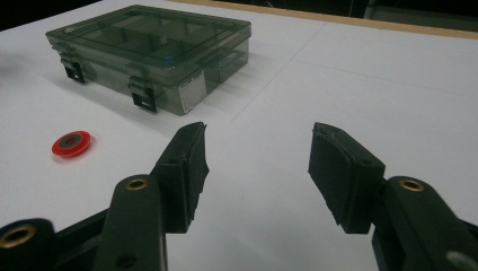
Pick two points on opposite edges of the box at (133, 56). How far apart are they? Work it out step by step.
Physical size ≈ 21.0 cm
Edges: (50, 44), (234, 71)
Size in pixels = √((234 - 50)² + (71 - 44)²) = 186 px
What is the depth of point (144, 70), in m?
0.209
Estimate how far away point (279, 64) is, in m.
0.296
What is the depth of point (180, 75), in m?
0.205
